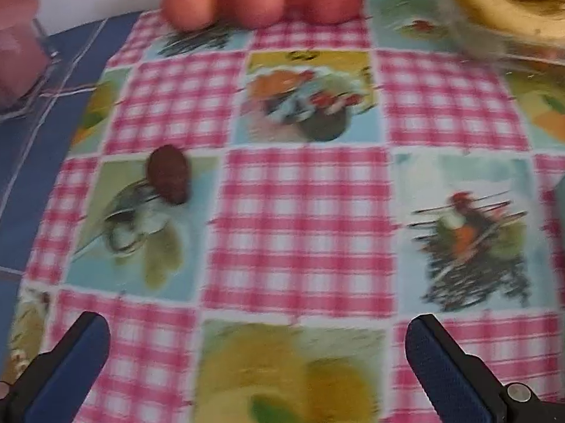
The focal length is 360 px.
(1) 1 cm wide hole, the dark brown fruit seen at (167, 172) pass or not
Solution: no
